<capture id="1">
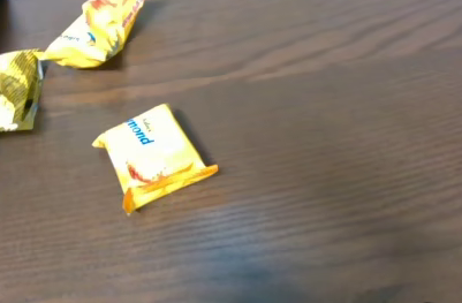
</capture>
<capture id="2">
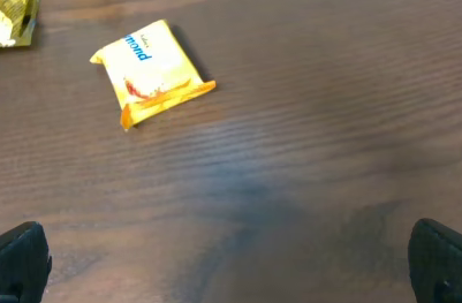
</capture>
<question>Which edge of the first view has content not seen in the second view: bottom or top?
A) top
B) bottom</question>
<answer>A</answer>
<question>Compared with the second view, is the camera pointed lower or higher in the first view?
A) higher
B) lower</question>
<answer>A</answer>
